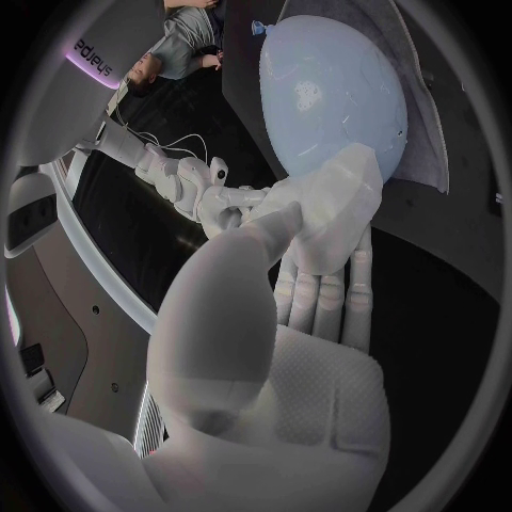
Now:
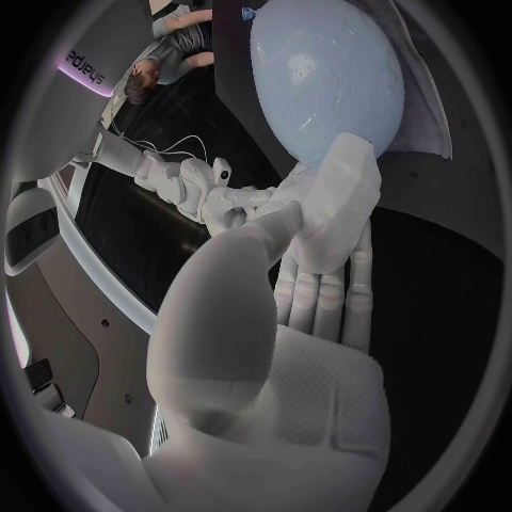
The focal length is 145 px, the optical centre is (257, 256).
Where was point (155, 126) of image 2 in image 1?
[159, 116]
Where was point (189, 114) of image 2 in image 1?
[194, 109]
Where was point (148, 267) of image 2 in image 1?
[142, 257]
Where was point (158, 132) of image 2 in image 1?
[162, 124]
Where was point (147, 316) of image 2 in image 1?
[138, 305]
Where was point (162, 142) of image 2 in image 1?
[165, 135]
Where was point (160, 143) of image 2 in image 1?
[163, 136]
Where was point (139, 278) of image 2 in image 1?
[132, 267]
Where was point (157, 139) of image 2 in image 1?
[160, 130]
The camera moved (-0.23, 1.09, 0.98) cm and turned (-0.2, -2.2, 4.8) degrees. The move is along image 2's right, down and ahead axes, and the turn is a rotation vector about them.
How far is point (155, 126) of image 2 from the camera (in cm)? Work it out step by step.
Same point in image 1: (159, 116)
Lens distortion: too large to triangulate
Estimated depth ≈ 81.5 cm
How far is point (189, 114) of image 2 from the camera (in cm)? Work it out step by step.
Same point in image 1: (194, 109)
Lens distortion: too large to triangulate
Estimated depth ≈ 86.1 cm
